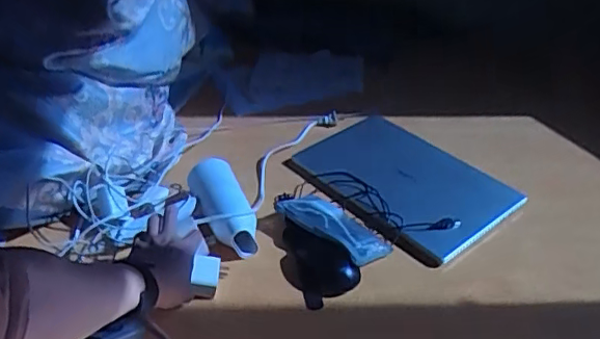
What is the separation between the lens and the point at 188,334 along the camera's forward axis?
77.9 centimetres

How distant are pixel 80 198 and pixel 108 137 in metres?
0.124

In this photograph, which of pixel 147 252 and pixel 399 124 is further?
pixel 399 124

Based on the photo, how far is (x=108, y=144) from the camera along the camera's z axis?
40.22 inches

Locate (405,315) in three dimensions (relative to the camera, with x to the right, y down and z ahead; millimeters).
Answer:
(146, 202, 802)

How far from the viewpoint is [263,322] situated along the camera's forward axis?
797 millimetres

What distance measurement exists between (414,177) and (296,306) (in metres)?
0.364

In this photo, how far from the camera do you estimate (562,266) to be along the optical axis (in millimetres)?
890

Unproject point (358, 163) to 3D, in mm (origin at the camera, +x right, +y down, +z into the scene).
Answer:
(108, -11, 1068)

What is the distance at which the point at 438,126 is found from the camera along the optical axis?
52.25 inches

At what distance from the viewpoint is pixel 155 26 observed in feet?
3.515

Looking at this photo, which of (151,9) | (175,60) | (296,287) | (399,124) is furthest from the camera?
(399,124)

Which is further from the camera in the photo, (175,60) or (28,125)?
(175,60)

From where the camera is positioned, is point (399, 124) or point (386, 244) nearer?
point (386, 244)

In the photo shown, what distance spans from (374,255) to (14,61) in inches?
25.32

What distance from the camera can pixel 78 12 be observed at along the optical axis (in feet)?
2.991

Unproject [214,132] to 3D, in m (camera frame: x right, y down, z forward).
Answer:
(-0.188, -0.081, 1.274)

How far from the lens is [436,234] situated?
0.955 m

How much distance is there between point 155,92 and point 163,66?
56 mm

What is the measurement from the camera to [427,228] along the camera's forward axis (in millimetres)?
942

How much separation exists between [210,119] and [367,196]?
1.485 feet

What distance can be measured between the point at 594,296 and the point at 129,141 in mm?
822

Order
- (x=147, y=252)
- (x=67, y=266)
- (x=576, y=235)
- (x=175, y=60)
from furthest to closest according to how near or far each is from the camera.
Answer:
(x=175, y=60) > (x=576, y=235) > (x=147, y=252) > (x=67, y=266)
